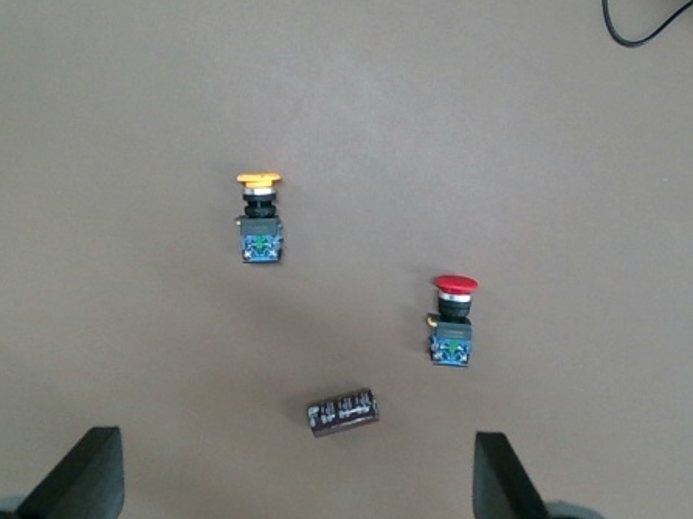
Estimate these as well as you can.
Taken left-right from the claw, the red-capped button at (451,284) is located 112 millimetres right.
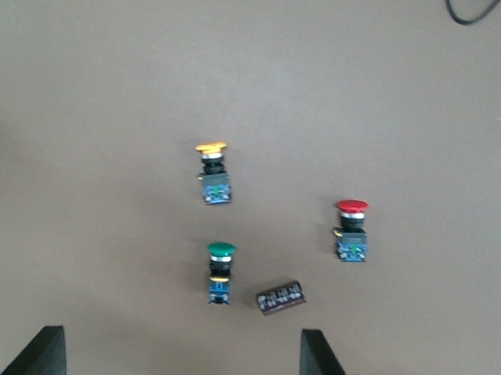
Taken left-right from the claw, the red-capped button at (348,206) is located 190 millimetres right.
